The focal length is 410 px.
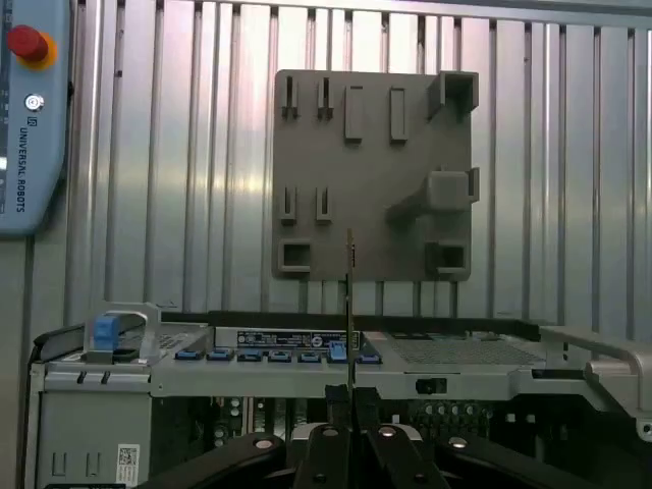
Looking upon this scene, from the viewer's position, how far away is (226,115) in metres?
0.420

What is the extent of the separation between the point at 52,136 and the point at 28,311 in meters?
0.177

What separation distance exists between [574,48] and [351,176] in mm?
290

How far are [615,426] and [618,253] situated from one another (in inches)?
8.47

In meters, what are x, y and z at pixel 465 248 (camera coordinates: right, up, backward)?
(0.134, 0.002, -0.383)

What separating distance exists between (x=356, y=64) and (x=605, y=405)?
37.8 centimetres

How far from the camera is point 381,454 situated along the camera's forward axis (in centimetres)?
9.9

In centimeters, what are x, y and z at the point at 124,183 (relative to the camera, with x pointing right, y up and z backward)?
(-20.4, 6.8, -41.1)

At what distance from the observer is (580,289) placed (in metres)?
0.433

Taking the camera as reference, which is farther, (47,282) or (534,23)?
(534,23)

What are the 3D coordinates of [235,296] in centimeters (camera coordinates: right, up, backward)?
(-9.0, -4.8, -41.4)

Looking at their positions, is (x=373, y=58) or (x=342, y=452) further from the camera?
(x=373, y=58)

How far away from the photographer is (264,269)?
41.6 cm

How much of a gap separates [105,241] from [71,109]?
14.1cm

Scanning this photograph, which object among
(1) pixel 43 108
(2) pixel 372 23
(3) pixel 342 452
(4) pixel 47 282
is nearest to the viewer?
(3) pixel 342 452

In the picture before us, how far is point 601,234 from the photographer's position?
17.21 inches

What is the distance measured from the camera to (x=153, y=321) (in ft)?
0.911

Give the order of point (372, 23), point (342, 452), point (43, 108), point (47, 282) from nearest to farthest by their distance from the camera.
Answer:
point (342, 452), point (43, 108), point (47, 282), point (372, 23)

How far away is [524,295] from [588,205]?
0.124 m

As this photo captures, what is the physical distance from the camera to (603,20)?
0.445 m

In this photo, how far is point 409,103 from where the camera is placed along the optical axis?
413 mm

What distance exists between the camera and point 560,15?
0.442m

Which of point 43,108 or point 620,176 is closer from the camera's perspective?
point 43,108
